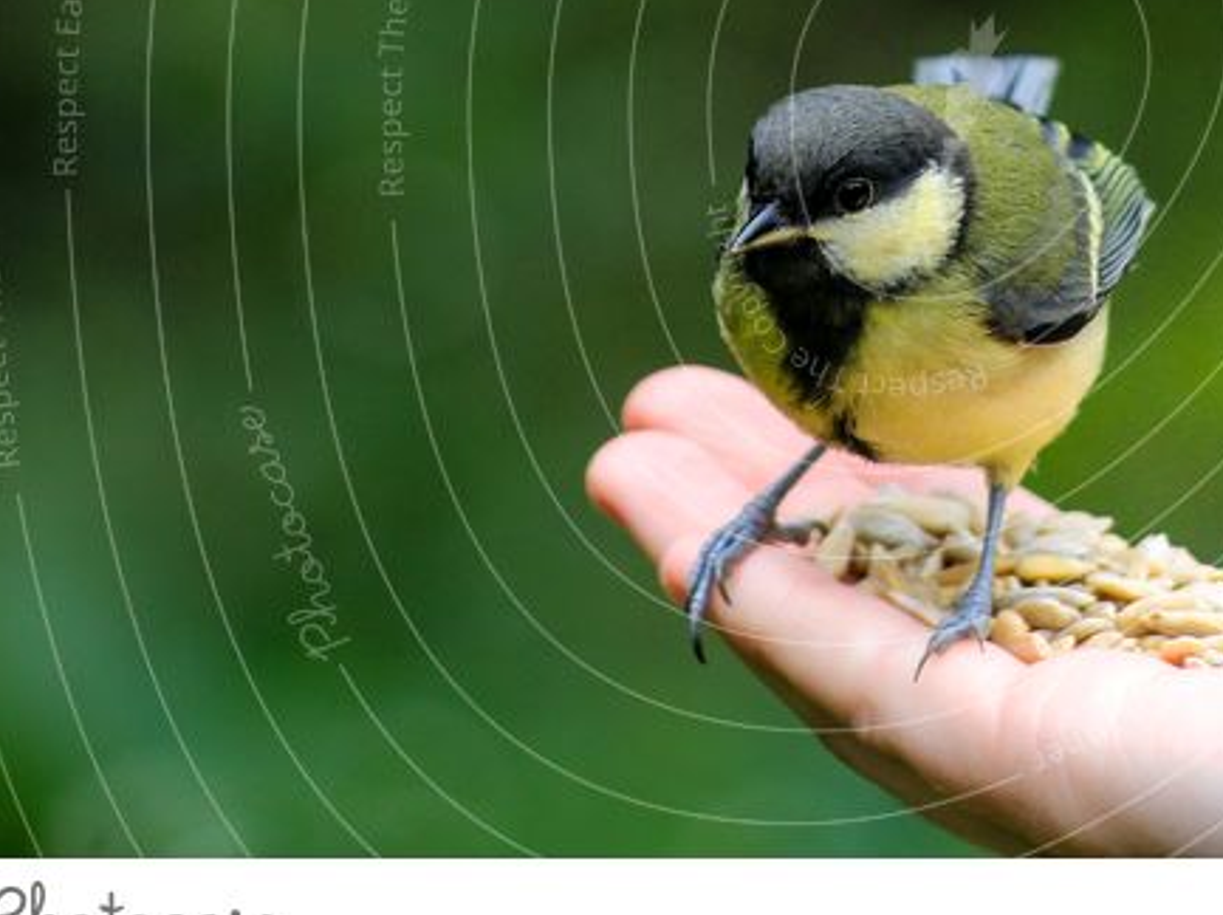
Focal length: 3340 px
open gripper how much for the great tit bird (inches)?

around 2.0 in

